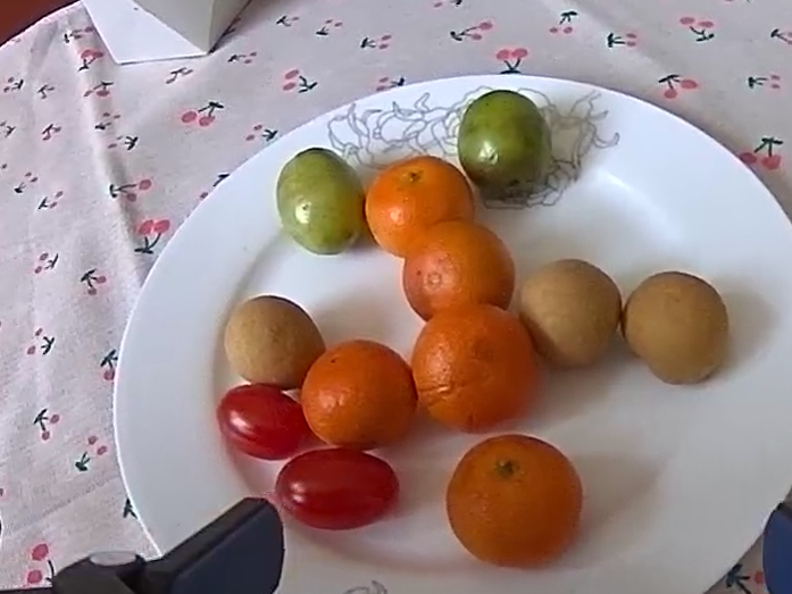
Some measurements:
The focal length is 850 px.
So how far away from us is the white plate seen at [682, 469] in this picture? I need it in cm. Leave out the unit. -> 20.7
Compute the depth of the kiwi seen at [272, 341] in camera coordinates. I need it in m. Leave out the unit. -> 0.223
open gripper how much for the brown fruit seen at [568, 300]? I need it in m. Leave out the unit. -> 0.025
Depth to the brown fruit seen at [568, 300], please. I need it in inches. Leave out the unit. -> 8.5
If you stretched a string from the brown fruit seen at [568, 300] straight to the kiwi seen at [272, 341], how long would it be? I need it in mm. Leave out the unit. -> 81
